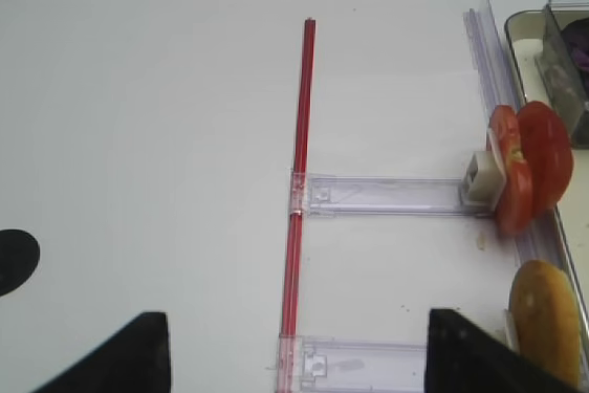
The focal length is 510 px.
Projected onto the approach axis, the distance from the fingertips to the red strip at (297, 211) comes to 27.5cm.
